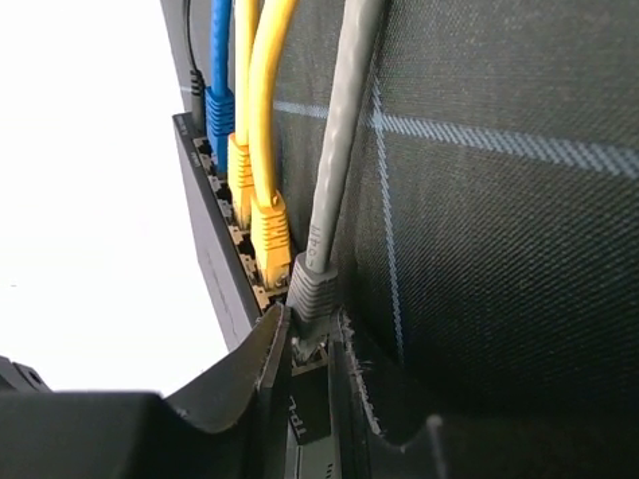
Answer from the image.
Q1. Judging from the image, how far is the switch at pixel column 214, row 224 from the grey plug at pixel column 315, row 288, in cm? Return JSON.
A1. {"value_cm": 7.1}

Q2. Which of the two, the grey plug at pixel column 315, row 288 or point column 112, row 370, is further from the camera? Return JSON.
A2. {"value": "point column 112, row 370"}

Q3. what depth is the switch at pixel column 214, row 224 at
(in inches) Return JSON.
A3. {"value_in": 7.5}

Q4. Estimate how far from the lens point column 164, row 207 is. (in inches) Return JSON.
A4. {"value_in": 18.1}

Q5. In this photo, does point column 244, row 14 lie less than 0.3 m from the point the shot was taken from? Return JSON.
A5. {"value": true}

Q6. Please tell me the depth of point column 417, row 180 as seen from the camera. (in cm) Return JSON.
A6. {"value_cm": 9.5}

